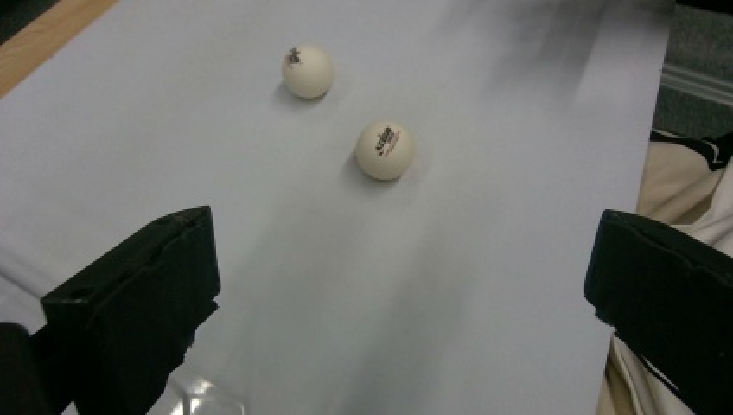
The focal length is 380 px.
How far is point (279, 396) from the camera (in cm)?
20.9
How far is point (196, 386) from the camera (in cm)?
21.2
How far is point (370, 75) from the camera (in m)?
0.32
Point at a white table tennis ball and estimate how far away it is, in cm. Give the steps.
Position in the image: (306, 61)
Opposite edges: (307, 45), (307, 97)
Size in pixels = 97 - 45 = 52 px
Physical size: about 3.8 cm
Distance from the camera = focal length * physical size / size in pixels = 380 * 3.8 / 52 = 27.8 cm
